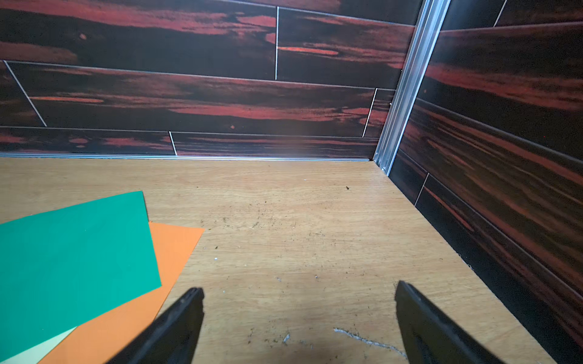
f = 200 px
**Question:** In the image, should the orange paper @ column 104, row 335 move up or down to reach the green paper @ column 77, row 255?
**Answer:** Up.

**Question:** Should the orange paper @ column 104, row 335 go left or right if it is to be horizontally centred in this photo?
**Answer:** Right.

**Question:** Which lateral direction in the image, right or left, should the green paper @ column 77, row 255 be shifted to align with the gripper?
**Answer:** Right.

**Question:** Would the fingertips stop short of being level with the green paper @ column 77, row 255 if the gripper moved 72 mm the way it points? Yes or no?
**Answer:** Yes.

